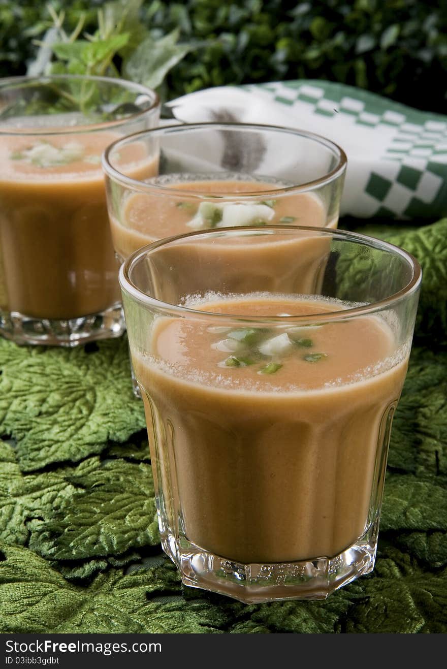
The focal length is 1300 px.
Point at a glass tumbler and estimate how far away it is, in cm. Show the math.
Pixel: (269, 399)
Edge pixels: (269, 600), (272, 228)
Apparent size = √((272 − 269)² + (600 − 228)²) = 372 px
Actual size ≈ 10.6 cm
Distance = focal length × actual size / apparent size = 1300 × 10.6 / 372 = 37.0 cm
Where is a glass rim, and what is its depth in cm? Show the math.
Pixel: (271, 319)
Edge pixels: (118, 279), (421, 276)
Apparent size = √((421 − 118)² + (279 − 276)²) = 303 px
Actual size ≈ 8.3 cm
Distance = focal length × actual size / apparent size = 1300 × 8.3 / 303 = 35.6 cm
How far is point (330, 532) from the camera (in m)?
0.377
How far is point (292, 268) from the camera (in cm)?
40.4
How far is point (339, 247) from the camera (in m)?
0.389
